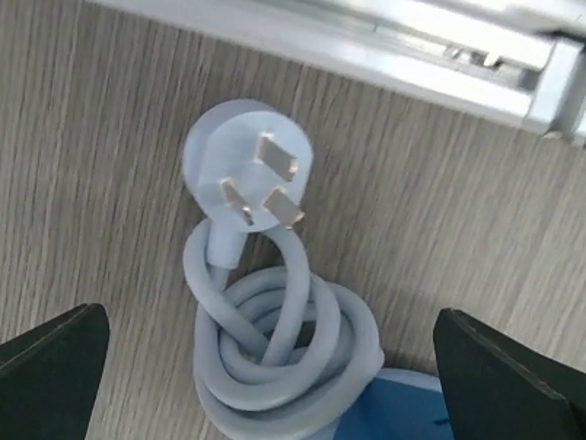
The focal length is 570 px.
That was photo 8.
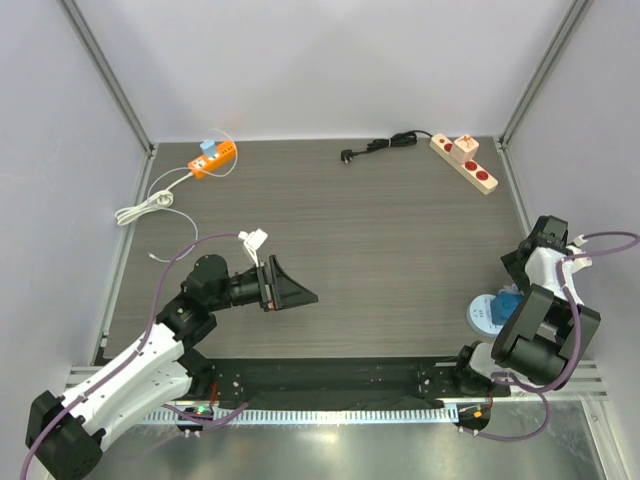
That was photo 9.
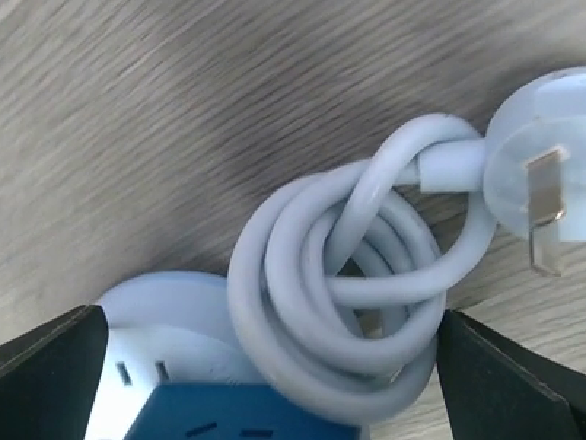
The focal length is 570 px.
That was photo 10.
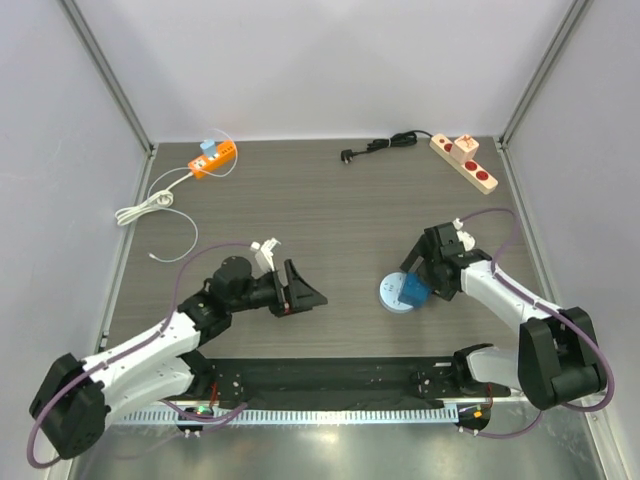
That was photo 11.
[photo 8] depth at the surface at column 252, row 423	16.6 cm
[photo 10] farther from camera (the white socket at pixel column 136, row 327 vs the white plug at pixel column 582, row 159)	The white socket
